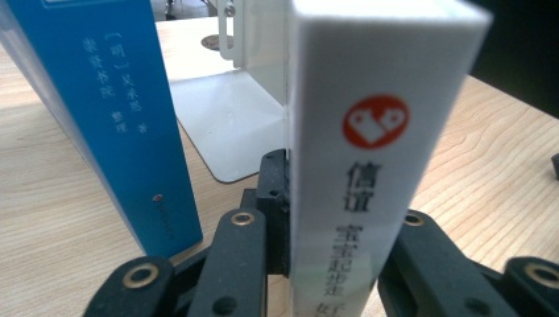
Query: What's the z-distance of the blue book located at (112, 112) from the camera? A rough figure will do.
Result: 0.08 m, roughly.
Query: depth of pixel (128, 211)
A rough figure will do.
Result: It's roughly 0.11 m from the lens.
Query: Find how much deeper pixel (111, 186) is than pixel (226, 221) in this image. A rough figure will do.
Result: Close to 0.03 m.
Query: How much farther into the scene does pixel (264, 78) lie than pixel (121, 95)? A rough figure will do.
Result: Roughly 0.18 m.
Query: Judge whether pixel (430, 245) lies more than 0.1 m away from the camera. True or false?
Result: false
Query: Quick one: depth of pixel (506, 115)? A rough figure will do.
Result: It's 0.29 m away.
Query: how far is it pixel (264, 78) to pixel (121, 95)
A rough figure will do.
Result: Looks like 0.19 m.
